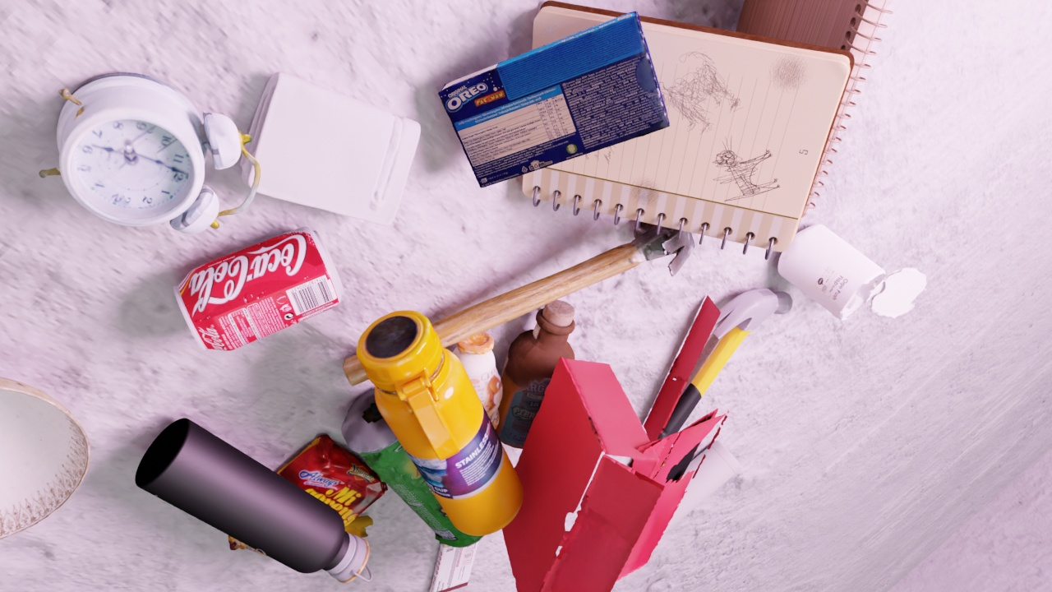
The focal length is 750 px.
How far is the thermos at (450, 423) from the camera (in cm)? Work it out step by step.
Opposite edges: (379, 318), (501, 529)
Actual size parallel to the image plane ≈ 20.5 cm
Size in the image = √((501 − 379)² + (529 − 318)²) = 244 px
Depth = focal length × actual size ÷ size in the image = 750 × 20.5 ÷ 244 = 63.0 cm
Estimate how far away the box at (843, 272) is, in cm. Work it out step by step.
Opposite edges: (783, 251), (909, 311)
Actual size parallel to the image plane ≈ 16.7 cm
Size in the image = √((909 − 783)² + (311 − 251)²) = 140 px
Depth = focal length × actual size ÷ size in the image = 750 × 16.7 ÷ 140 = 89.5 cm
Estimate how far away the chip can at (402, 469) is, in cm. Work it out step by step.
Opposite edges: (355, 397), (464, 547)
Actual size parallel to the image plane ≈ 18.4 cm
Size in the image = √((464 − 355)² + (547 − 397)²) = 185 px
Depth = focal length × actual size ÷ size in the image = 750 × 18.4 ÷ 185 = 74.6 cm
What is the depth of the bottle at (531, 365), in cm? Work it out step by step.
Opposite edges: (571, 305), (498, 433)
Actual size parallel to the image plane ≈ 14.7 cm
Size in the image = √((571 − 498)² + (433 − 305)²) = 147 px
Depth = focal length × actual size ÷ size in the image = 750 × 14.7 ÷ 147 = 75.0 cm
